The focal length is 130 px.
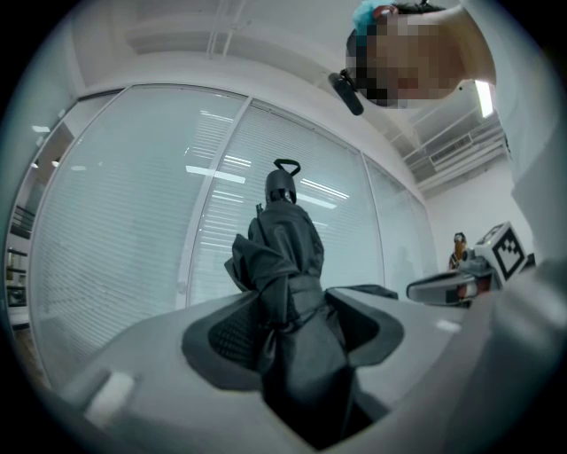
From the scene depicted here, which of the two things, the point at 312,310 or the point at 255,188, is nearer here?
the point at 312,310

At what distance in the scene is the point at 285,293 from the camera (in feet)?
0.306

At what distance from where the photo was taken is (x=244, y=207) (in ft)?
1.608

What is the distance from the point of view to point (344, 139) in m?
1.130

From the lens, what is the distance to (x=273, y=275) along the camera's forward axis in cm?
9.8

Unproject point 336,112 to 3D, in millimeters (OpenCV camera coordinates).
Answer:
(663, -1495, 1376)

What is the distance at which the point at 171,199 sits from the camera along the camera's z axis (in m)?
0.382

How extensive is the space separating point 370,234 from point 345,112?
6.287 feet

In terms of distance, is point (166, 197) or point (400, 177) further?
point (400, 177)

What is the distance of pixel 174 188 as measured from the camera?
396mm

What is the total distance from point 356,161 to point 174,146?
4.493ft

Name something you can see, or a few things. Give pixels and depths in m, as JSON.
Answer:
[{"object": "umbrella", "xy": [286, 266], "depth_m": 0.100}]

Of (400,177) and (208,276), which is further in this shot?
(400,177)

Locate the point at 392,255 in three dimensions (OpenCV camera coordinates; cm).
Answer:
(91.7, 25.6, 96.2)

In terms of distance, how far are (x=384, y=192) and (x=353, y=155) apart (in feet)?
1.686

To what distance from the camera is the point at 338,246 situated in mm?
709

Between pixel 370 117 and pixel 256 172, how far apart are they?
2.699 metres

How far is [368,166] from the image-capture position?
125.1 cm
